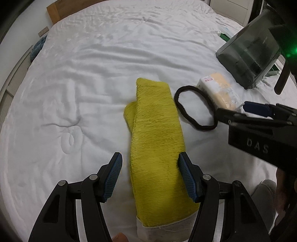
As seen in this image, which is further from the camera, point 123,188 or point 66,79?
point 66,79

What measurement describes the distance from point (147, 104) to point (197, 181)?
0.337 feet

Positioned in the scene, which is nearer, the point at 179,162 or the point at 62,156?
the point at 179,162

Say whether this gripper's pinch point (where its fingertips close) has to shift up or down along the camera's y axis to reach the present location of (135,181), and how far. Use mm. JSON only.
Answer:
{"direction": "down", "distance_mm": 24}

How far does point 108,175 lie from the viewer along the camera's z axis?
0.256 feet

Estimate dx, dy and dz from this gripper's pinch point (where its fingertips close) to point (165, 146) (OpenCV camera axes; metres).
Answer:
(0.018, -0.012, -0.010)

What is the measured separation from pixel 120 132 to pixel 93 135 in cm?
4.2

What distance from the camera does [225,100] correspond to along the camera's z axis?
0.134m

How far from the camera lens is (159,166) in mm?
111

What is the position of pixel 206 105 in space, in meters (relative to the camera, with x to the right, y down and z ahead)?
(0.089, -0.030, 0.158)

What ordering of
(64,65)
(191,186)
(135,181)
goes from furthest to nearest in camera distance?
(64,65)
(135,181)
(191,186)

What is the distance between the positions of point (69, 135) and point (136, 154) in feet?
0.399

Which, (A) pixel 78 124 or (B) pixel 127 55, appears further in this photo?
(B) pixel 127 55

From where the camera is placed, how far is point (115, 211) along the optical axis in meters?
0.111

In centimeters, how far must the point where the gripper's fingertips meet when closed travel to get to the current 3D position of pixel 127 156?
2.8

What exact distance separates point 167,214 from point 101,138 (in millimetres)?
128

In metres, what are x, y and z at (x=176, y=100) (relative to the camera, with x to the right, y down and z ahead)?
(0.039, -0.035, 0.156)

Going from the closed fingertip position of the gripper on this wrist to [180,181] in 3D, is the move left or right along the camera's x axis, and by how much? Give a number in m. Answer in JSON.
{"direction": "right", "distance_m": 0.033}

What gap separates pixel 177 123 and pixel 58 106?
0.750 feet

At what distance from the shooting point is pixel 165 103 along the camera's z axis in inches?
5.53

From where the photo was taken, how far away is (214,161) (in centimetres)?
12.9

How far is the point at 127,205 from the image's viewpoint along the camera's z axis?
0.372 feet

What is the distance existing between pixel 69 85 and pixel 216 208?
29.6cm

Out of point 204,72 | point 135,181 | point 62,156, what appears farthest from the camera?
point 204,72

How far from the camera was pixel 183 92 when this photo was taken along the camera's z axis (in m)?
0.169

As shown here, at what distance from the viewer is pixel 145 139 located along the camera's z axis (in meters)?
0.125

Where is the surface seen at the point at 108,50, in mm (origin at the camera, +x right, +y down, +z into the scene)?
(-101, -185, 227)
